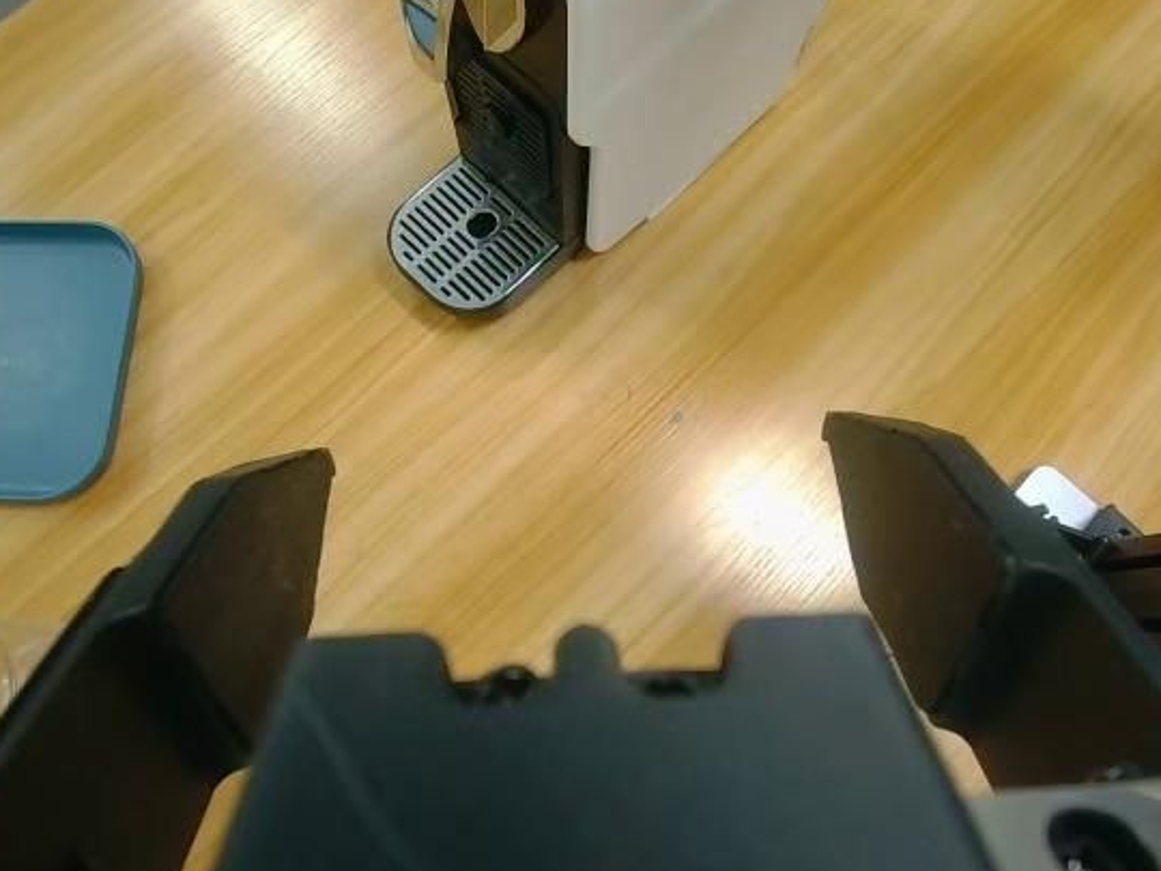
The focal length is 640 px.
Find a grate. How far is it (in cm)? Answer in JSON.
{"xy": [465, 241], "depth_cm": 36.9}
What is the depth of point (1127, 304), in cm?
39.8
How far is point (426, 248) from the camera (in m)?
0.366
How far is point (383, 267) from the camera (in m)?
0.390
